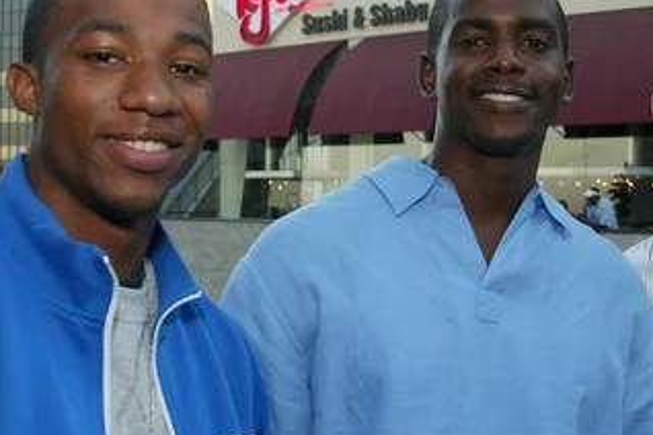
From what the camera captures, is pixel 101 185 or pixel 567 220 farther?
pixel 567 220

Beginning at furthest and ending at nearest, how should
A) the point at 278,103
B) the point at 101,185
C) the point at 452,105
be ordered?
the point at 278,103, the point at 452,105, the point at 101,185

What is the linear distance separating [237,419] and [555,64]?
3.66 feet

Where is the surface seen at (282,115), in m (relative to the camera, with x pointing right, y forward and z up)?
(-0.83, 20.72, 1.93)

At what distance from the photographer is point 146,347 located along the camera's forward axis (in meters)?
1.89

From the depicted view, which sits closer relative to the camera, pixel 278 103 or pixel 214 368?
pixel 214 368

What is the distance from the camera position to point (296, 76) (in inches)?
822

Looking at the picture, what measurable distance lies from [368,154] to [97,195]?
19.7 m

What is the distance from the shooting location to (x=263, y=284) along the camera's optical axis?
7.47ft

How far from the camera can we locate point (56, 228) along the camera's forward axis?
171 centimetres

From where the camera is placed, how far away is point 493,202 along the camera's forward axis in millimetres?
2471

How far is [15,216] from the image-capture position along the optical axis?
1.73 metres

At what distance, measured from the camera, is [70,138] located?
1.85m

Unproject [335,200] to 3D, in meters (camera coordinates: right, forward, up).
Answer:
(0.02, 2.40, 0.04)

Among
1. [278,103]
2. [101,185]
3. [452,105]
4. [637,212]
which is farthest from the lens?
[278,103]

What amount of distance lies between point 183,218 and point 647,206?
28.3 ft

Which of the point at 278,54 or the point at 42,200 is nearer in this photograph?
the point at 42,200

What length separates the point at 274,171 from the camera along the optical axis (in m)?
23.0

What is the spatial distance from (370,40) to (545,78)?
18177mm

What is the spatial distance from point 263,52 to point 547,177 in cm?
677

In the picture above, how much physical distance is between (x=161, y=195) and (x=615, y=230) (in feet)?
44.9

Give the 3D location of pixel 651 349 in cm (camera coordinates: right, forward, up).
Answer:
(75, 248, -31)

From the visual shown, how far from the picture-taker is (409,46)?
19.4 metres
